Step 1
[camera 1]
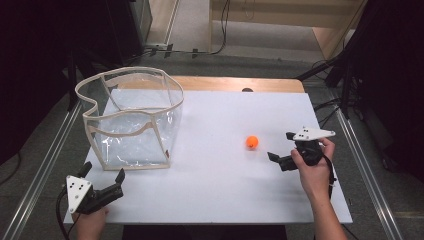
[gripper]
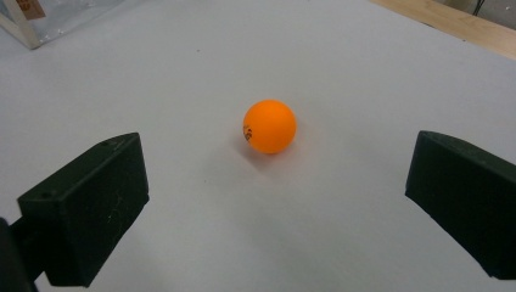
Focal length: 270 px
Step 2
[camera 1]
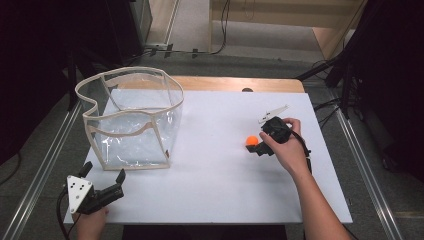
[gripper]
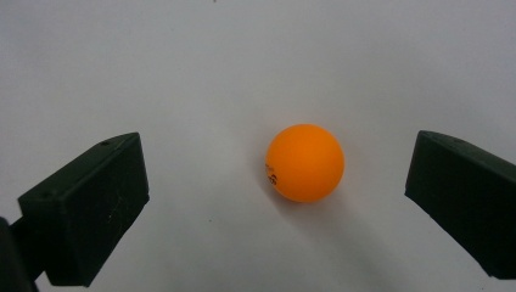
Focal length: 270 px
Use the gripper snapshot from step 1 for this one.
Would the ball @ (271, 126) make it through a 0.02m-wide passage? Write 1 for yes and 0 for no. 0
